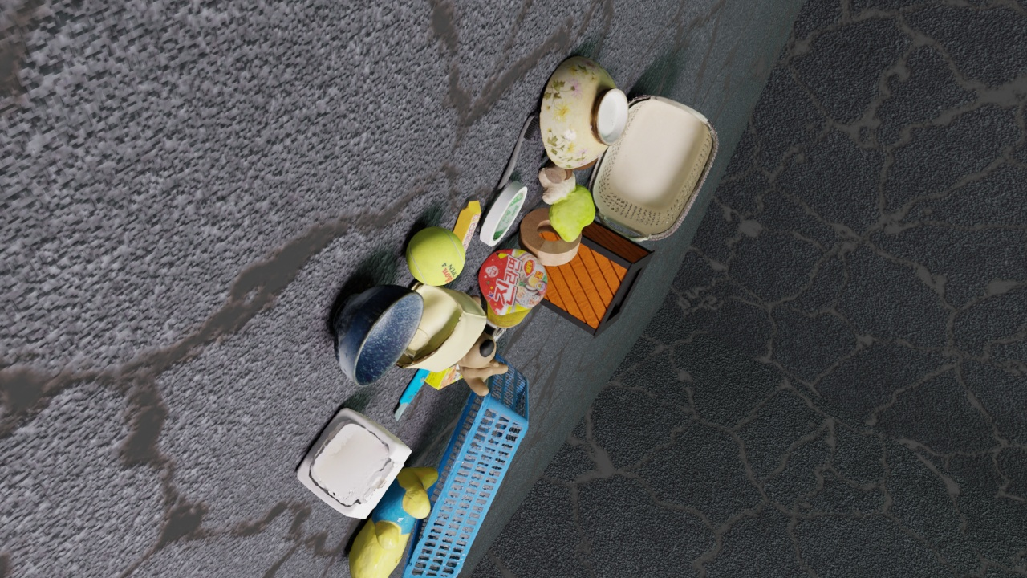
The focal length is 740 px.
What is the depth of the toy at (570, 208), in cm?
108.7
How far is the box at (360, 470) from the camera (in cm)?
87.2
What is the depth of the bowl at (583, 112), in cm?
94.9
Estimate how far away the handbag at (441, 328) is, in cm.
92.1
